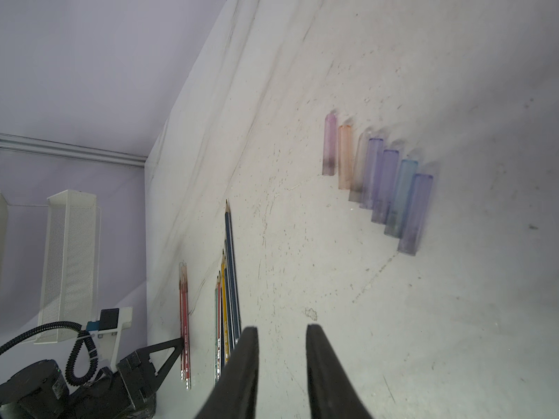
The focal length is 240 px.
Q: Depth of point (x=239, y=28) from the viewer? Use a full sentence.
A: Relative to the camera, point (x=239, y=28) sits at a depth of 12.9 in.
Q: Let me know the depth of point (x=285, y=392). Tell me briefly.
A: Point (x=285, y=392) sits 9.2 in from the camera.
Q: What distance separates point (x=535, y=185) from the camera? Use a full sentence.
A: The distance from the camera to point (x=535, y=185) comes out to 4.3 in.
